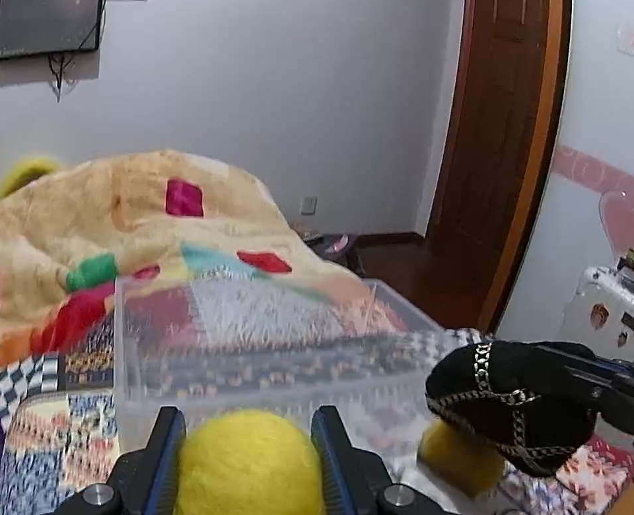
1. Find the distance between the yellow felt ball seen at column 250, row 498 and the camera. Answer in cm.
8.2 cm
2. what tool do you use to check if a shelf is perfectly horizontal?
a spirit level
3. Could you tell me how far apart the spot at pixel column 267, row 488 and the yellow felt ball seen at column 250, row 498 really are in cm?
0.5 cm
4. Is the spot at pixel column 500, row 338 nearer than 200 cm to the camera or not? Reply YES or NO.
YES
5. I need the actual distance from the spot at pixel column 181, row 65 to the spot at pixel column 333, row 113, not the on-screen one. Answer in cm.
77.6 cm
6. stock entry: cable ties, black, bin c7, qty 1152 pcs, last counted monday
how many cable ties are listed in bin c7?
1152 pcs
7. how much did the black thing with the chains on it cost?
i can't tell its price from a photo.
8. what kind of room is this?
it looks like a bedroom, with a colorful blanket spread out and a wooden door at the back.
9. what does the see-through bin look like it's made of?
clear plastic
